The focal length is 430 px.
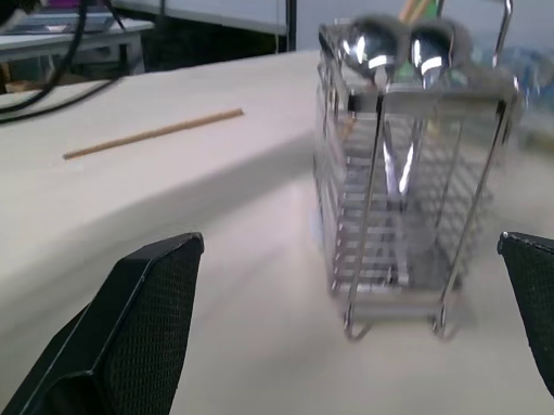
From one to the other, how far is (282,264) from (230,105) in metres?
0.365

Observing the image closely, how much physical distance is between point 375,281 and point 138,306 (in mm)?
203

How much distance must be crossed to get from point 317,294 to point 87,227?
0.651 ft

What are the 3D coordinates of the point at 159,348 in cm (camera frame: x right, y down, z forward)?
(-2.0, 2.5, 7.3)

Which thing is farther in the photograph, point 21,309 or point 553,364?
point 21,309

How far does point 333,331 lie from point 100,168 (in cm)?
30.8

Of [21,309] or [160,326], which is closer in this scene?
[160,326]

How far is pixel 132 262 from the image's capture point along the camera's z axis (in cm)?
7.6

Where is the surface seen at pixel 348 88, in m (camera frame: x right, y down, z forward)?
(0.033, -0.054, 0.194)

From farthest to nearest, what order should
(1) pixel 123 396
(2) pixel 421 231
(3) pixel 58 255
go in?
(3) pixel 58 255 → (2) pixel 421 231 → (1) pixel 123 396

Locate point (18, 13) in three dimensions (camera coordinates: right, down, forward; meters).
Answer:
(-0.137, -0.103, 0.230)

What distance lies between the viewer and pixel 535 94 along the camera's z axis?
447 millimetres

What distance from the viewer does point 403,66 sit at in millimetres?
254

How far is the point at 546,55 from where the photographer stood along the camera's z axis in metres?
0.486

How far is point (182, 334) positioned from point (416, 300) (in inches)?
8.25

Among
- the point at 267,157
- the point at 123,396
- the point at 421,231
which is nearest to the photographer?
the point at 123,396

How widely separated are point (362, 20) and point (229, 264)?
185 millimetres

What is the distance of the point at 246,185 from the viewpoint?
0.420m

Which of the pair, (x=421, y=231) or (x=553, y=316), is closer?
(x=553, y=316)

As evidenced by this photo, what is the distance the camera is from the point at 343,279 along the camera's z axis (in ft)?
0.819

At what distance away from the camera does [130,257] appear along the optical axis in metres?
0.079

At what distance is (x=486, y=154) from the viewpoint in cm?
21.1

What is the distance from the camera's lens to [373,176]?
0.210m
